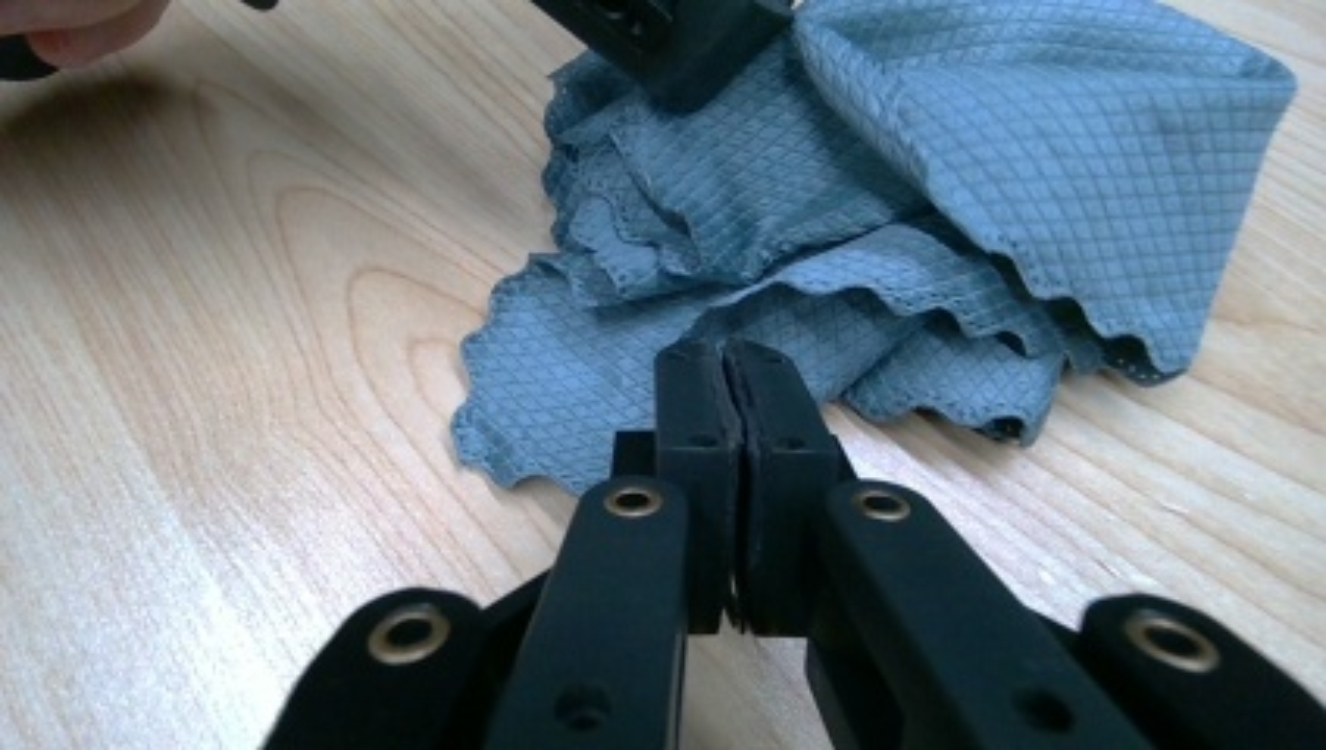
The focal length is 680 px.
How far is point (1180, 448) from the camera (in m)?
0.117
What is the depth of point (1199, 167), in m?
0.108
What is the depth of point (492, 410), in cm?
11.7
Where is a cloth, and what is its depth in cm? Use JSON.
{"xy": [942, 207], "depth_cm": 10.1}
